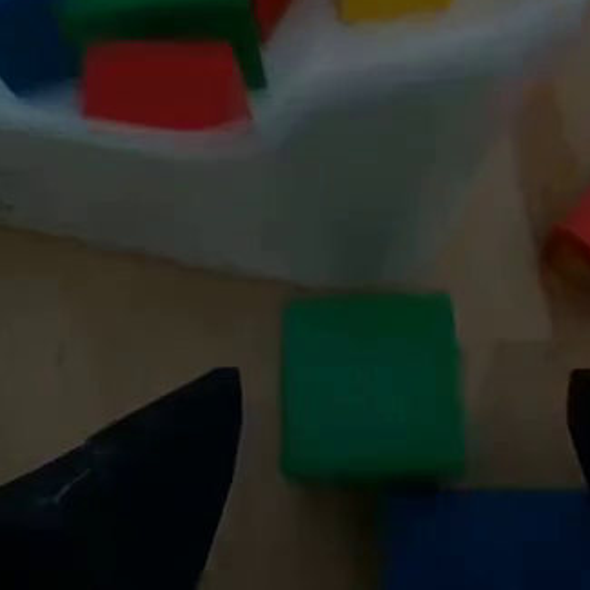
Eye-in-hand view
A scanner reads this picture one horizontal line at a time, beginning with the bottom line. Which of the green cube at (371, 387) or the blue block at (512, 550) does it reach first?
The blue block.
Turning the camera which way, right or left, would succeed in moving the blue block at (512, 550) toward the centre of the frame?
Right.
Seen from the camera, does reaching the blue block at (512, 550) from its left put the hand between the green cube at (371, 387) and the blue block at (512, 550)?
Yes.
